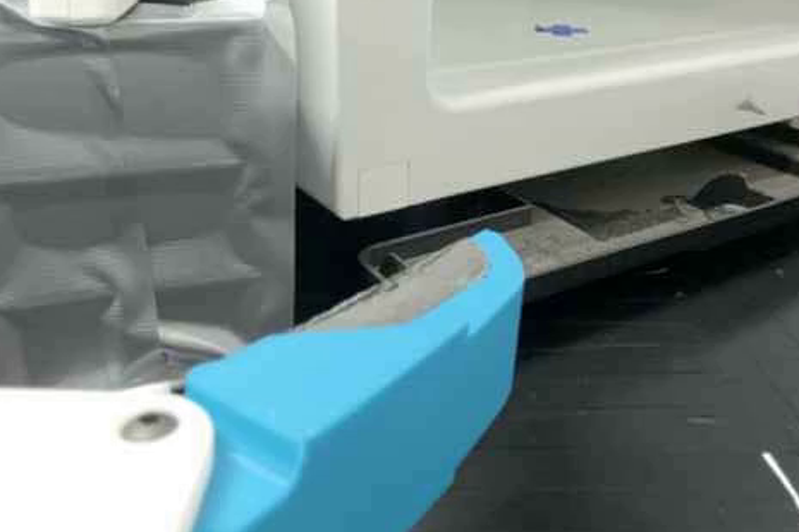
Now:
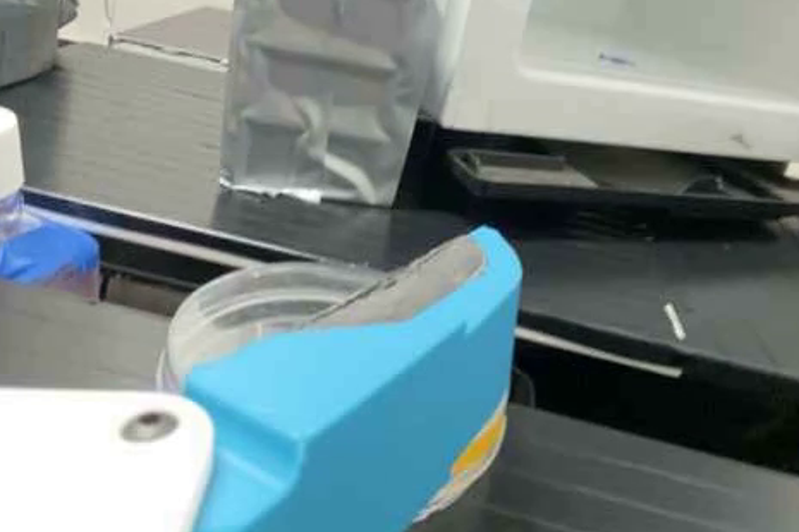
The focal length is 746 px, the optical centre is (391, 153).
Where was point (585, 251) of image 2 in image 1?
[603, 359]
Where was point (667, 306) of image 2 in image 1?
[764, 454]
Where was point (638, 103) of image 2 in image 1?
[614, 98]
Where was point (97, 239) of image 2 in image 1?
out of view
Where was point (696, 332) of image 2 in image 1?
out of view
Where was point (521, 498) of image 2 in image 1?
out of view
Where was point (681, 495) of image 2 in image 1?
out of view
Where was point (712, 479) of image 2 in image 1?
out of view
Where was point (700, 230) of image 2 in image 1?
[733, 251]
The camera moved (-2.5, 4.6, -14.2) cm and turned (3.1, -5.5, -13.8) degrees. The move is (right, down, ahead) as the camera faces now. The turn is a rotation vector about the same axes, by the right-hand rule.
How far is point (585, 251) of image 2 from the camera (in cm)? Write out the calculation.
Same point in image 1: (603, 359)
Lens distortion: small
With the camera's turn undone = (603, 359) rotated by (-3.1, 5.5, 13.8) degrees = (623, 466)
Parallax in y = 466 - 251 = 215 px
Pixels from centre = 466 - 153 = 313 px
Depth = (focal length * move down - pixels from centre * move ahead) / parallax = (746 * 4.6 - 313 * (-14.2)) / 215 = (3431.6 - (-4444.6)) / 215 = 7876.2 / 215 = 36.6 cm
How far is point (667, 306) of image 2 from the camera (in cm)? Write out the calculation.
Same point in image 1: (764, 454)
Lens distortion: small
With the camera's turn undone = (764, 454) rotated by (-3.1, 5.5, 13.8) degrees = (773, 615)
Parallax in y = 615 - 306 = 309 px
Pixels from centre = 615 - 153 = 462 px
Depth = (focal length * move down - pixels from centre * move ahead) / parallax = (746 * 4.6 - 462 * (-14.2)) / 309 = (3431.6 - (-6560.4)) / 309 = 9992 / 309 = 32.3 cm
